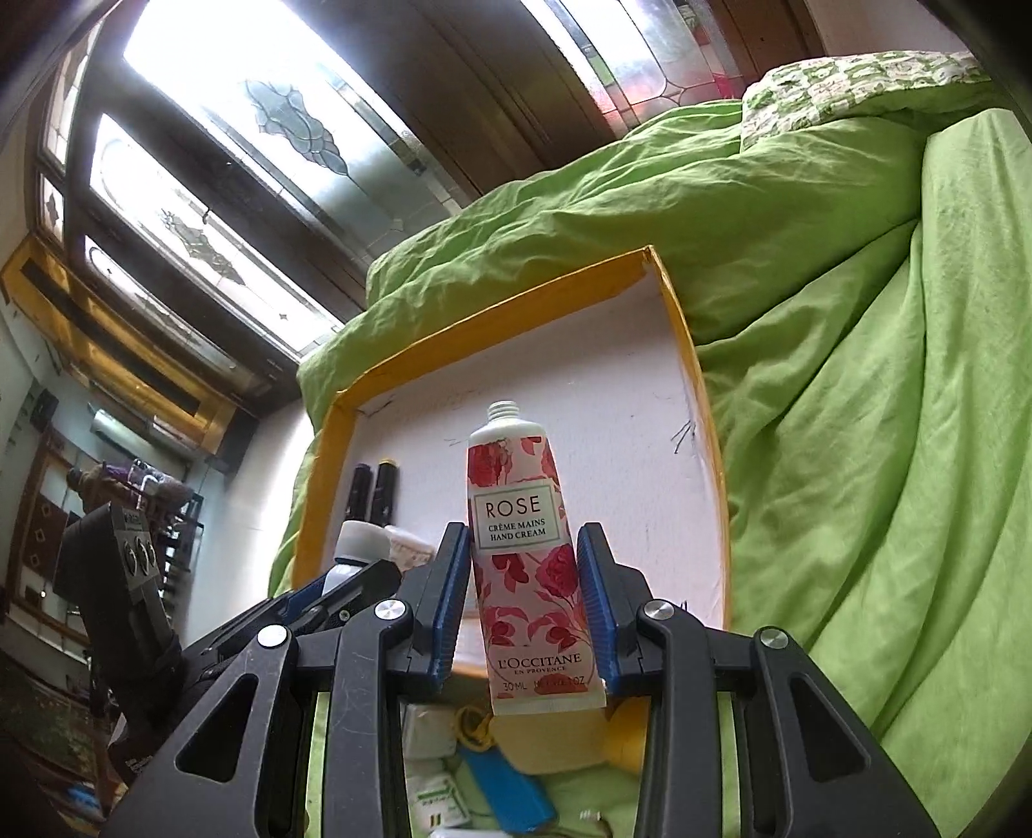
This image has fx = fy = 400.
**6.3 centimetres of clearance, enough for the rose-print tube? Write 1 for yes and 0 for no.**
1

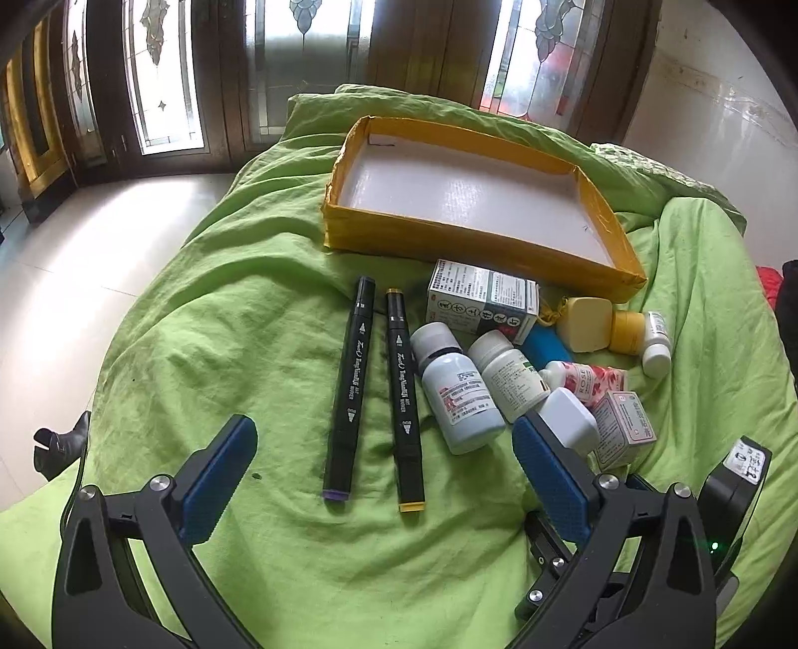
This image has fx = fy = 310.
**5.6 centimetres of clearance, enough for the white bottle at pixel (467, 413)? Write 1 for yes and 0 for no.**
1

